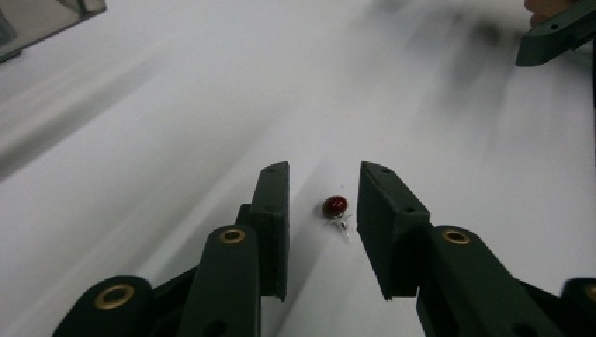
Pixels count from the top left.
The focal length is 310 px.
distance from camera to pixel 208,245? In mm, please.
Pixel 208,245 sits about 65 mm away.
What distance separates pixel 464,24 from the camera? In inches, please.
10.2 in from the camera.
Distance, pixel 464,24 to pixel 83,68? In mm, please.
~284 mm
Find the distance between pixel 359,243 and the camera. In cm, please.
The camera is 13.6 cm from pixel 359,243.
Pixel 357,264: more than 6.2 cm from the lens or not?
yes
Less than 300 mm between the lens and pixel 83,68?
yes
